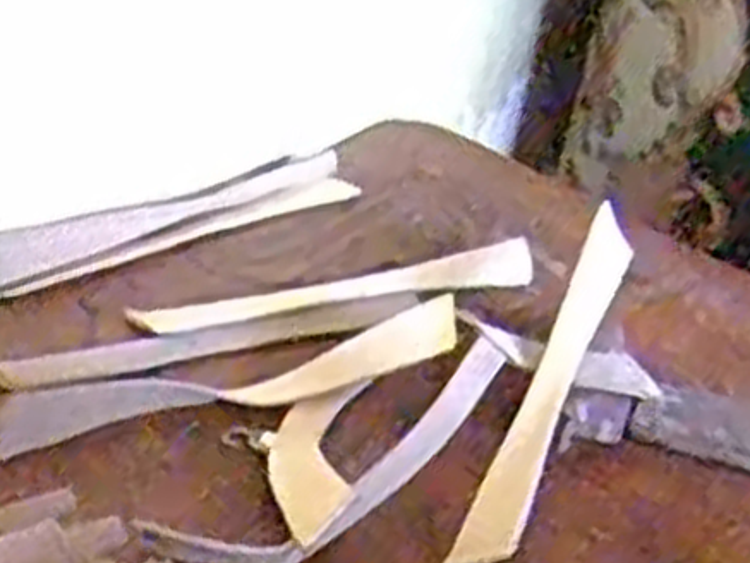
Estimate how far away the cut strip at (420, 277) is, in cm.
55.3
